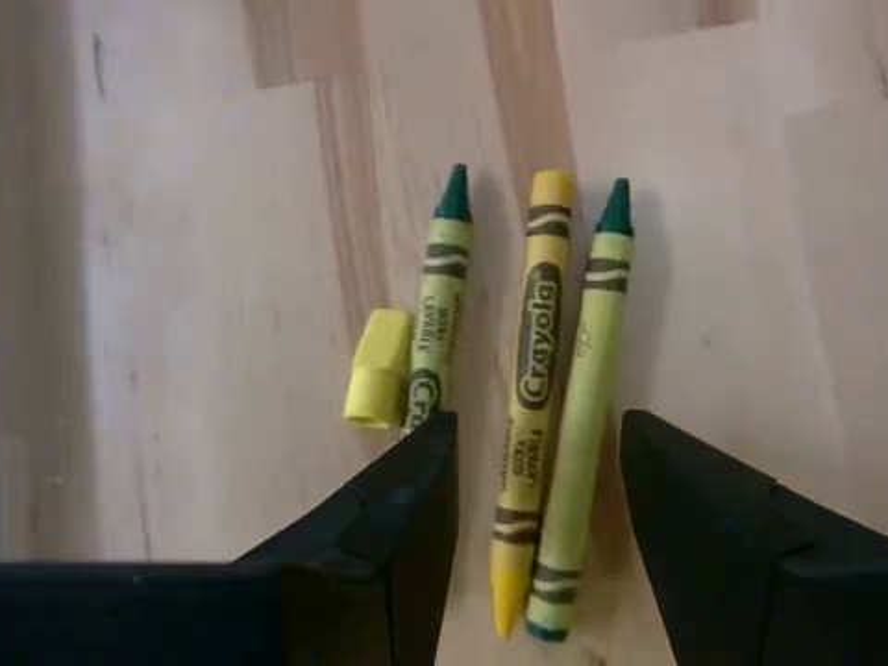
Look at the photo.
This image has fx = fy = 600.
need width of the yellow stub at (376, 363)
11 mm.
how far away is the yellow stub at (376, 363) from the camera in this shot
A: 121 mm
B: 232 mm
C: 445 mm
A
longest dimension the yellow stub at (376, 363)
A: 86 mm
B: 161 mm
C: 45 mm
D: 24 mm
D
